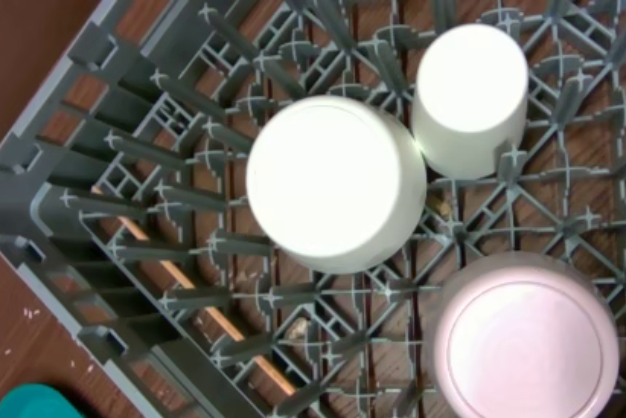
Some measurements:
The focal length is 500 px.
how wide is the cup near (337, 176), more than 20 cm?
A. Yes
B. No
B
